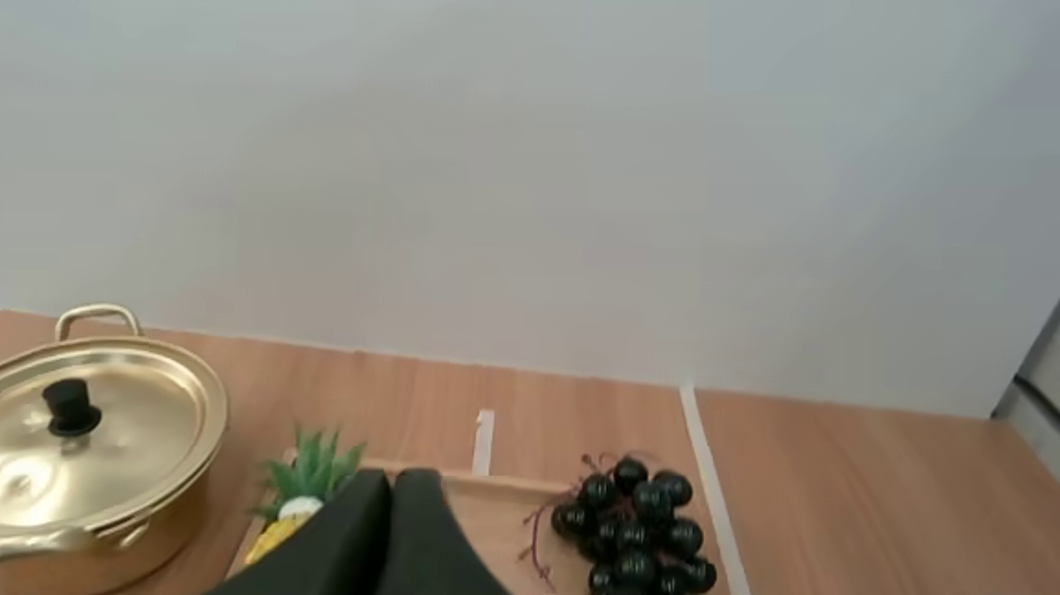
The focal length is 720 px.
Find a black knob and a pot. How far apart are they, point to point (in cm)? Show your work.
Black knob: at (74, 414), depth ≈ 39.4 cm
Pot: at (57, 465), depth ≈ 38.1 cm
Difference in the image plane ≈ 2.6 cm
Depth difference = 39.4 − 38.1 = 1.3 cm
Total distance = √(difference in the image plane² + depth difference²) = √(2.6² + 1.3²) = 2.9 cm
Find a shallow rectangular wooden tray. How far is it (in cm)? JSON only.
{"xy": [491, 505], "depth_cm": 46.3}
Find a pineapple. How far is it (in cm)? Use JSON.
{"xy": [302, 483], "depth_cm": 40.0}
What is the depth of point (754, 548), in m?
0.460
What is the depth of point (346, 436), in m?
0.523
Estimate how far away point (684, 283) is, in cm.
55.0
